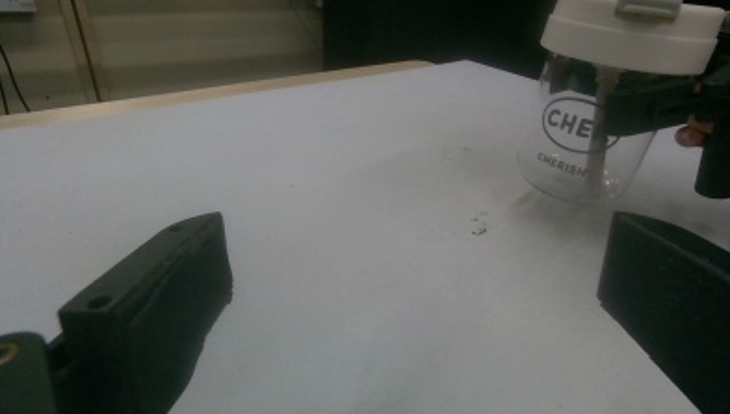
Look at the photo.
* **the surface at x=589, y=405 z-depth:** 157 mm
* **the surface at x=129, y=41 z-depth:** 1308 mm
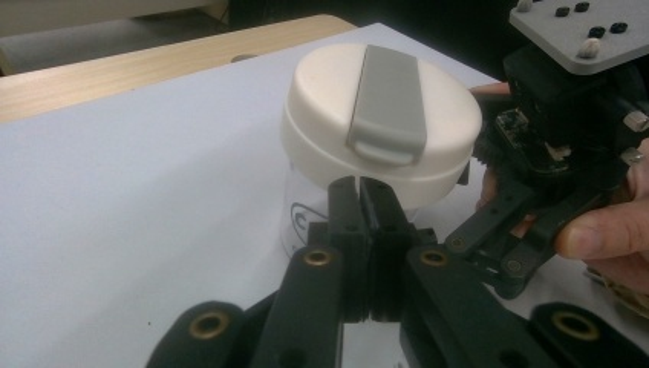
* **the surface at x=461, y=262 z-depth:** 69 mm
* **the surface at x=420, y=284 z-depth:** 64 mm
